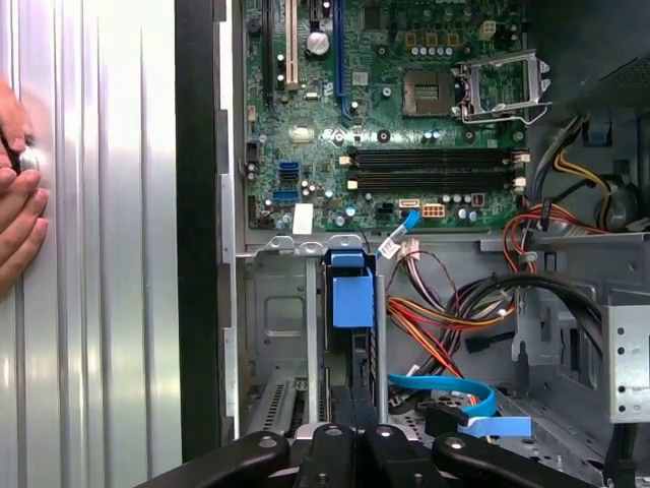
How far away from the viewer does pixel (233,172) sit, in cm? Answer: 20.1
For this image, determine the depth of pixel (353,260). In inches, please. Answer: 8.0
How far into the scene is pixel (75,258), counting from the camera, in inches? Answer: 14.5
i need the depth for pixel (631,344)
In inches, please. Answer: 8.1
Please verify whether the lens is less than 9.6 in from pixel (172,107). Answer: no
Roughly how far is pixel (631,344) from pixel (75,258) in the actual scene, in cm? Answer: 42.3
